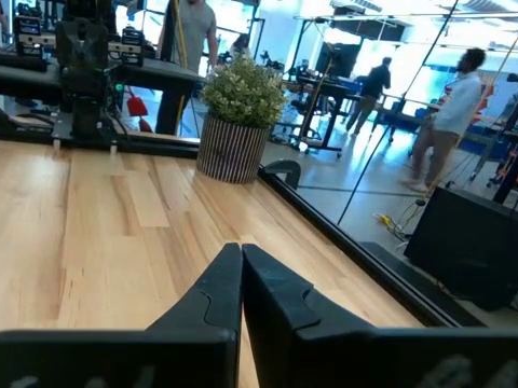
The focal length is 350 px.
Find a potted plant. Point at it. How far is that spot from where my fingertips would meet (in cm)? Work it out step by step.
Where the fingertips would meet: at (245, 255), depth ≈ 10.9 cm
Potted plant: at (243, 97), depth ≈ 62.9 cm
Ahead = object depth − fingertip depth = 62.9 − 10.9 = 52.0 cm
Right of the fingertips ≈ 4.6 cm
Down from the fingertips ≈ -19.6 cm
Total distance = √(ahead² + right² + down²) = √(52.0² + 4.6² + (-19.6)²) = 55.8 cm
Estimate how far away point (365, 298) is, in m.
0.42
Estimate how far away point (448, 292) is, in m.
2.25
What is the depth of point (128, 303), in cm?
33.0
